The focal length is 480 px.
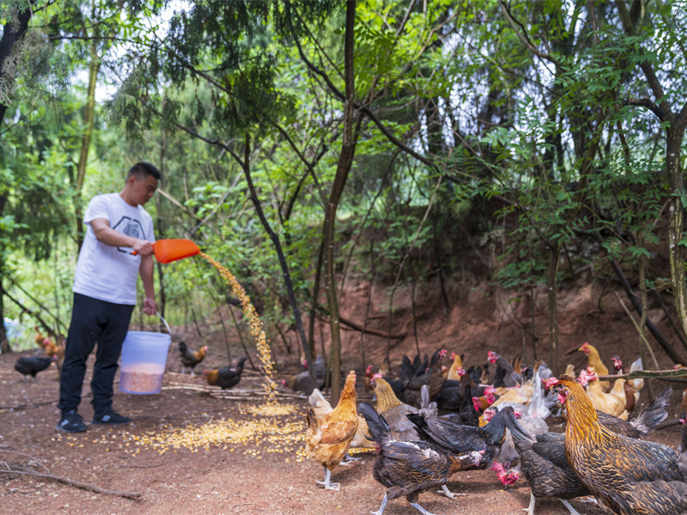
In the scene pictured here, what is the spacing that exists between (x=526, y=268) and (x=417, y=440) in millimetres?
2423

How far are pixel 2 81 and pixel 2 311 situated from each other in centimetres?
796

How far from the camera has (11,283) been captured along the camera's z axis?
8.65 metres

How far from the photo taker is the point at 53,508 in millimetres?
2824

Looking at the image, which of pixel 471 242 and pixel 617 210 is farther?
pixel 471 242

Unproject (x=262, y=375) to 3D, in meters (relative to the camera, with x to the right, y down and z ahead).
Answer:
(-1.21, 1.76, 7.26)

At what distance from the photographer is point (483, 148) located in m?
5.64

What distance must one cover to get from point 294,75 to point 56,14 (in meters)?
2.49

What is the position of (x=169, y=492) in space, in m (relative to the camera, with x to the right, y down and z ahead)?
(-1.10, 1.49, 3.09)

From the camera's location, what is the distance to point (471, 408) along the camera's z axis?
12.6ft

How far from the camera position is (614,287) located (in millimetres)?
6126

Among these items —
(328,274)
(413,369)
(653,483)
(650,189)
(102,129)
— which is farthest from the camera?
(102,129)

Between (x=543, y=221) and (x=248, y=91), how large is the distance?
274cm

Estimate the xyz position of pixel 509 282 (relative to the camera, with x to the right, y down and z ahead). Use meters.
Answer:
(1.74, 0.27, 5.05)

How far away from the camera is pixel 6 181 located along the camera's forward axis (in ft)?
22.4

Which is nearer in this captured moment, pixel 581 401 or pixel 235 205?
pixel 581 401

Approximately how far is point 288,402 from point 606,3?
5373 millimetres

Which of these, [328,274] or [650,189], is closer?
[650,189]

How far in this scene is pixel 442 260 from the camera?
314 inches

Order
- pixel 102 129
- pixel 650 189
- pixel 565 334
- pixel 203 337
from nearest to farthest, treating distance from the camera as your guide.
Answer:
pixel 650 189, pixel 565 334, pixel 102 129, pixel 203 337

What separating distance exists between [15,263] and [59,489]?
5305mm

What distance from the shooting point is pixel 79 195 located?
25.5ft

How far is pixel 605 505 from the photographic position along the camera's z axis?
2.31 meters
